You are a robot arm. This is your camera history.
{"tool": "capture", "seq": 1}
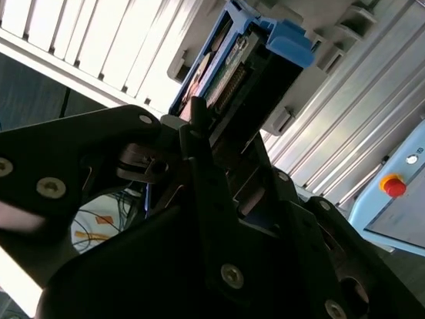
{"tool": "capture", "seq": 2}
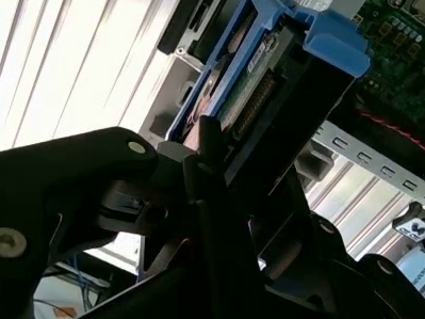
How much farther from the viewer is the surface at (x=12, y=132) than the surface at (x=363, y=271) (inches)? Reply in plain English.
Close to 16 inches.
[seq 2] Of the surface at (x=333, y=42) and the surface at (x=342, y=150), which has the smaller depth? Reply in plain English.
The closer one is the surface at (x=333, y=42).
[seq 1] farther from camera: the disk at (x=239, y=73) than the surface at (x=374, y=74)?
no
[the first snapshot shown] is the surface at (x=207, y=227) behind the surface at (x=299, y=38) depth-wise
no
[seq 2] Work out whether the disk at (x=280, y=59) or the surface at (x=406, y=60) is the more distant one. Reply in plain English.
The farther one is the surface at (x=406, y=60).
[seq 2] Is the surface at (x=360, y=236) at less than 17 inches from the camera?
no
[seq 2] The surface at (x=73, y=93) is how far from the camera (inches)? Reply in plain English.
Somewhere near 19 inches.
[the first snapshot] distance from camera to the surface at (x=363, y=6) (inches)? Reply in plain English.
Around 15 inches.
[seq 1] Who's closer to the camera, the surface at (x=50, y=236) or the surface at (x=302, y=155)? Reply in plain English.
That's the surface at (x=50, y=236).
